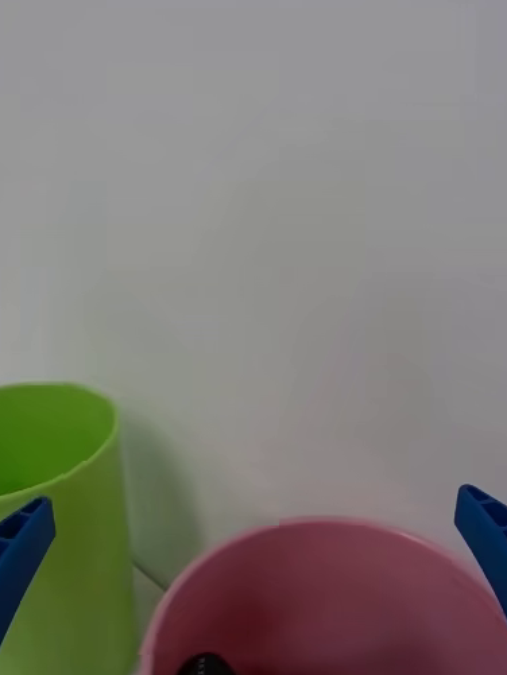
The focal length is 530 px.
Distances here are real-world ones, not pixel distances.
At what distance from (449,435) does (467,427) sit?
0.036 ft

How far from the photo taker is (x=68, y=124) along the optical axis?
0.425 metres

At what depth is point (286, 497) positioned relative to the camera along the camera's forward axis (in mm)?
369

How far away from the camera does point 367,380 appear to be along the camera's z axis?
0.297 metres

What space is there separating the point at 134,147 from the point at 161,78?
53mm

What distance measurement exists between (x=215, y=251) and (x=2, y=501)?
20.2 cm

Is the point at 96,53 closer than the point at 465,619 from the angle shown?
No

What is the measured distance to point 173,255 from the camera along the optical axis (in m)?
0.379

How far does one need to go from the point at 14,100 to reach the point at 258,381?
1.113 ft

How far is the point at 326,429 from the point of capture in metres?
0.326

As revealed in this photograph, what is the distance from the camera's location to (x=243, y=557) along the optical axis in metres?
0.282

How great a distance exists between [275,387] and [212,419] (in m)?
0.075

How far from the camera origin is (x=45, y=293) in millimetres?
524

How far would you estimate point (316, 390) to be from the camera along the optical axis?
0.324 metres

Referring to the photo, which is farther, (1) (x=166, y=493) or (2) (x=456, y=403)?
(1) (x=166, y=493)

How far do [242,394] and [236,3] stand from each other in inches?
9.24

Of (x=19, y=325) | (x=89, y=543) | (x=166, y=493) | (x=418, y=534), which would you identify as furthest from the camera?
(x=19, y=325)

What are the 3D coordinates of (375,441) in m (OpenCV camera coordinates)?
(0.070, 0.060, 0.304)

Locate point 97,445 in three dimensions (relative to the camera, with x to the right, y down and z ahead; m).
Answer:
(-0.133, 0.093, 0.450)

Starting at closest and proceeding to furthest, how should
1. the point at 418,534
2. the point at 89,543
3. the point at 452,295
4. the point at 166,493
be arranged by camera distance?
the point at 452,295 < the point at 418,534 < the point at 89,543 < the point at 166,493

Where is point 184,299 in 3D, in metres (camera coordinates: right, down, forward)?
(-0.050, -0.027, 0.383)

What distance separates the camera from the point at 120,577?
0.407 m
